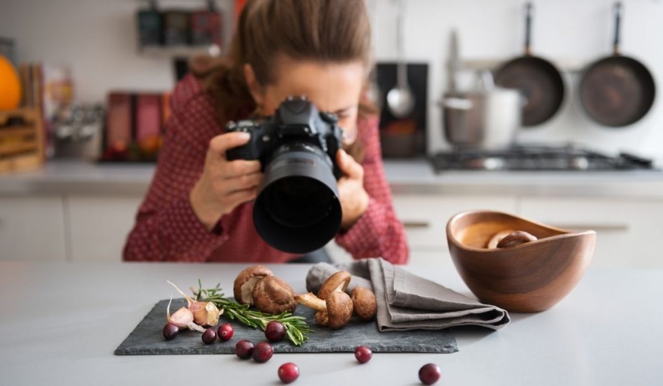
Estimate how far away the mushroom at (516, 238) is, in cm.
66.4
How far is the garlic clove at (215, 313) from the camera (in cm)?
62.7
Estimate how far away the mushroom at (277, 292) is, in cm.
65.4
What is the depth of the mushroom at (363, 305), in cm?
64.9
